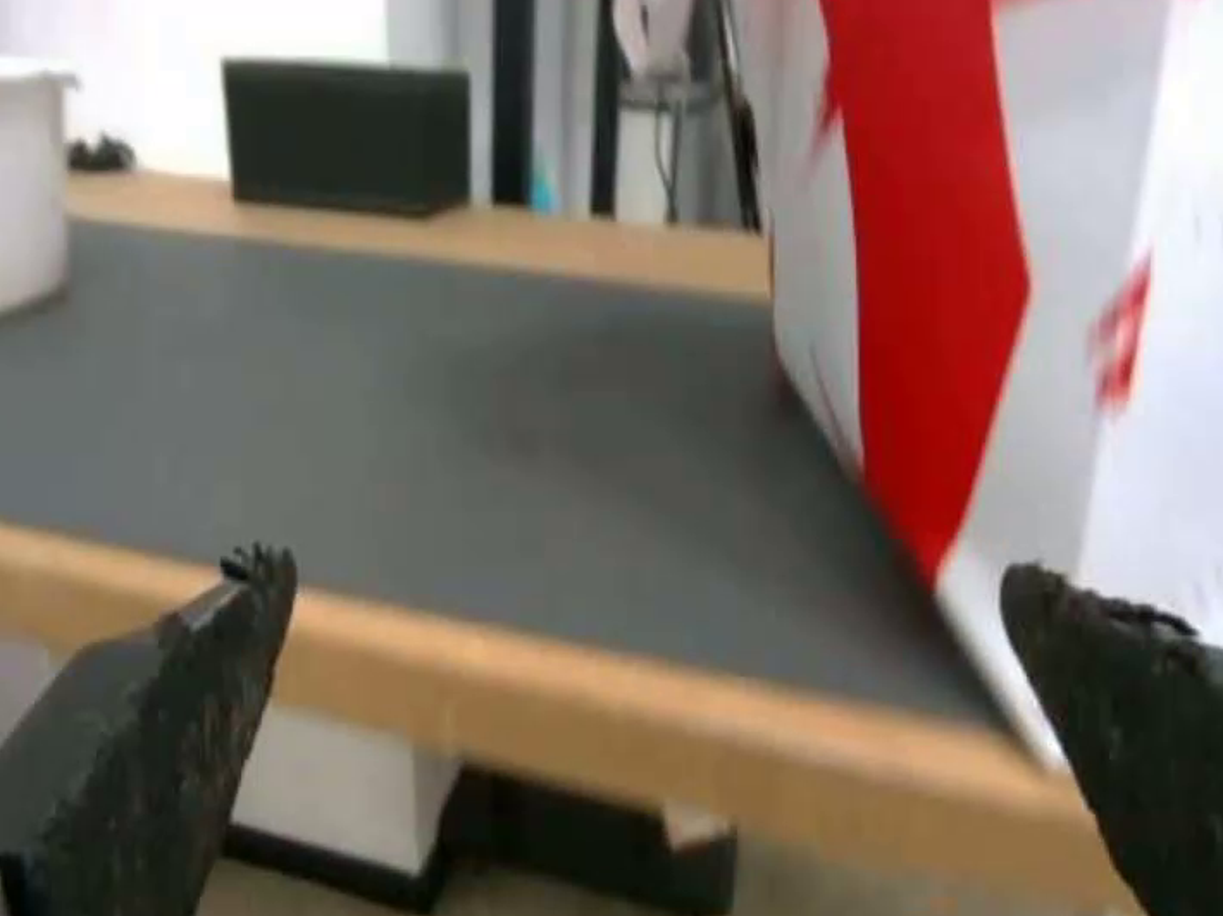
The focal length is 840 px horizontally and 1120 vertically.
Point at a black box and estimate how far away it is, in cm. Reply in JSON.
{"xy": [322, 135], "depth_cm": 76.0}
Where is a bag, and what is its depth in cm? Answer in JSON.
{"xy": [1080, 195], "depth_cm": 16.8}
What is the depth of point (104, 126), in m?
0.965
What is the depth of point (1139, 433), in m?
0.174
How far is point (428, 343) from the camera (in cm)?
44.8
